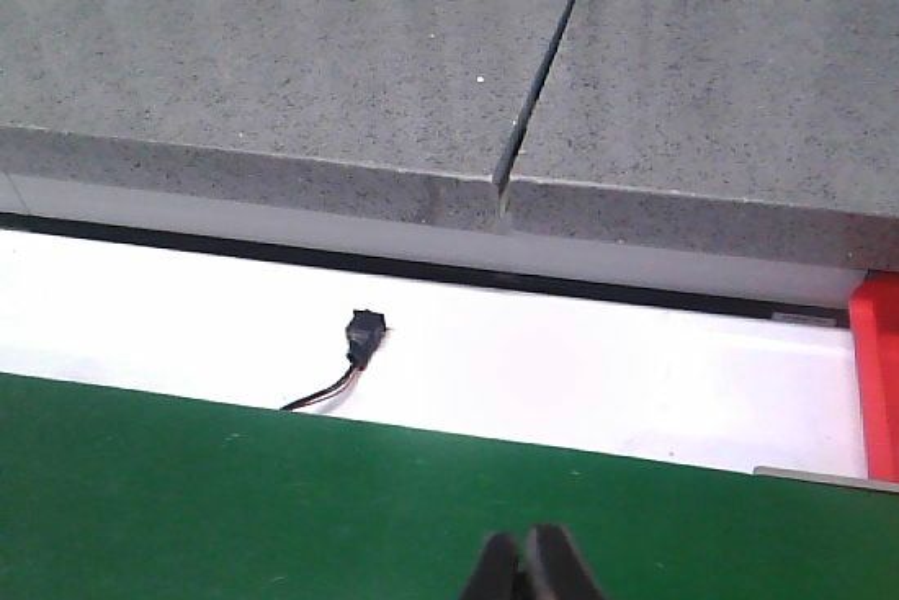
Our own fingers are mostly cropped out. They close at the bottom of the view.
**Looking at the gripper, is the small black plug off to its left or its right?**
My answer: left.

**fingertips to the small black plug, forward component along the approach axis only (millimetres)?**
About 384 millimeters along the axis.

